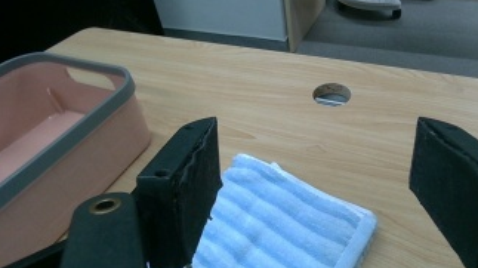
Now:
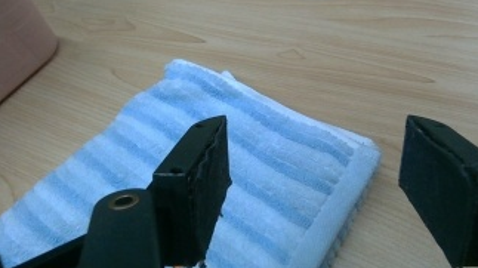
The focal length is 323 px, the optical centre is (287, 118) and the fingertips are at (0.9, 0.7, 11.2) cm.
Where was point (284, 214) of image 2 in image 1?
[318, 259]
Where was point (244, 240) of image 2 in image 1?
out of view
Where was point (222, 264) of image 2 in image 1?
out of view
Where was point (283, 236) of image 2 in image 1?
out of view
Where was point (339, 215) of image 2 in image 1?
[352, 259]
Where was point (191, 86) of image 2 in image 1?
[253, 173]
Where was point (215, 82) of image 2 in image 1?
[269, 171]
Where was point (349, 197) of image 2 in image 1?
[358, 248]
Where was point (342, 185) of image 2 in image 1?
[354, 240]
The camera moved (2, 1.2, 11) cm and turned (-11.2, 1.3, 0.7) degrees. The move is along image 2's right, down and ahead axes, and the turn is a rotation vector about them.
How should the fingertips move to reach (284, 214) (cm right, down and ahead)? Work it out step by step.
Same point in image 1: (318, 259)
Lens distortion: small
With the camera's turn undone = (318, 259) rotated by (11.2, -1.3, -0.7) degrees = (310, 188)
Shift in x = 310 - 284 = 26 px
Pixels from centre = 310 - 287 = 23 px
Depth = (focal length × move right - pixels from centre × move ahead) / shift = (323 × 2 - 23 × 11) / 26 = (646 - 253) / 26 = 393 / 26 = 15.1 cm
Right of the camera = (x - centre x) × depth / focal length = (284 - 287) × 15.1 / 323 = -0.1 cm
Down from the camera = (y - centre y) × depth / focal length = (214 - 118) × 15.1 / 323 = 4.5 cm
Offset = (right, down, depth) - fingertips = (-0.1, 4.5, 15.1) - (0.9, 0.7, 11.2) = (-1.0, 3.8, 3.9) cm
Between the fingers? no
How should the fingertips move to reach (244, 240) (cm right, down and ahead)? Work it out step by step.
Same point in image 1: out of view, so can't triangulate
Depth ≈ 15.0 cm
Right of the camera = (x - centre x) × depth / focal length = (244 - 287) × 15.0 / 323 = -2.0 cm
Down from the camera = (y - centre y) × depth / focal length = (240 - 118) × 15.0 / 323 = 5.7 cm
Offset = (right, down, depth) - fingertips = (-2.0, 5.7, 15.0) - (0.9, 0.7, 11.2) = (-2.9, 5.0, 3.8) cm
Between the fingers? no
